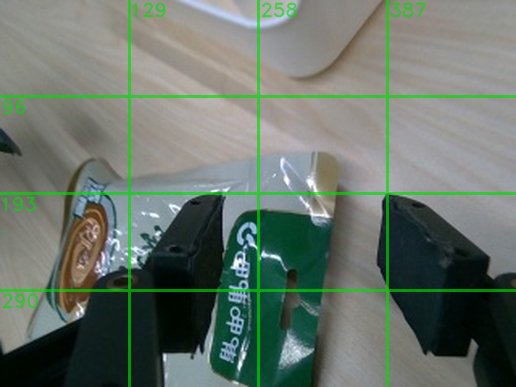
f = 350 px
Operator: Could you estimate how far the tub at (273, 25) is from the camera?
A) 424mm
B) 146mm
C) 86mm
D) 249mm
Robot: B
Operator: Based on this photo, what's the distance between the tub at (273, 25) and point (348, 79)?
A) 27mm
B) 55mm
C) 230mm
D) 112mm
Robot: B
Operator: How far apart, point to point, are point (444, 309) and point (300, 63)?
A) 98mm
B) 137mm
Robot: B
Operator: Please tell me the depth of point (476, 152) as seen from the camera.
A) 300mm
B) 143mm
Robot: B
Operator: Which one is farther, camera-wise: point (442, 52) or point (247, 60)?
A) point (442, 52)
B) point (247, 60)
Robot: B
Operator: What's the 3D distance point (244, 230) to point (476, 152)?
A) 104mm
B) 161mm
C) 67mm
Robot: A
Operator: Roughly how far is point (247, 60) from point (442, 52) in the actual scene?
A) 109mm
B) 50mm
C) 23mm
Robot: A
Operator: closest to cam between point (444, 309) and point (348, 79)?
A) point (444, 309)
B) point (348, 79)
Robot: A
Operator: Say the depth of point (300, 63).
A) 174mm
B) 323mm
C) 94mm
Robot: A
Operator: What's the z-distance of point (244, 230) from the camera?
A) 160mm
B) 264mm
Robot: A
